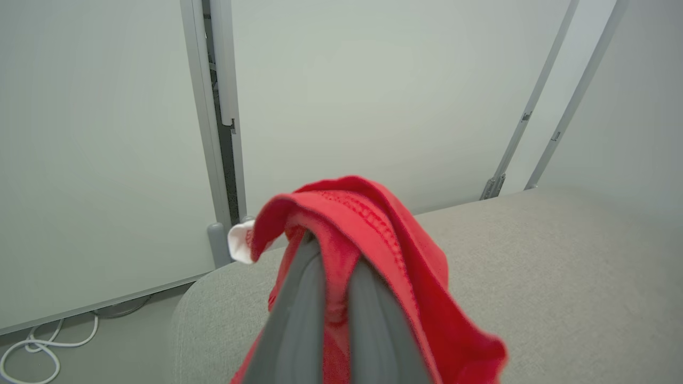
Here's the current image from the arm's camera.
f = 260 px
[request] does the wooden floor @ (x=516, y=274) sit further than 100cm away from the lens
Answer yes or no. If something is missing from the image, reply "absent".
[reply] absent
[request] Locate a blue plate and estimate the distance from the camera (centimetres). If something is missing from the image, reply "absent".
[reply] absent
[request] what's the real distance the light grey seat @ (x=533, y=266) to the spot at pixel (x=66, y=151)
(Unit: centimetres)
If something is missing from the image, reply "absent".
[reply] 81.9cm
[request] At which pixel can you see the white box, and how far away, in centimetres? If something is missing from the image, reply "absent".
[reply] absent
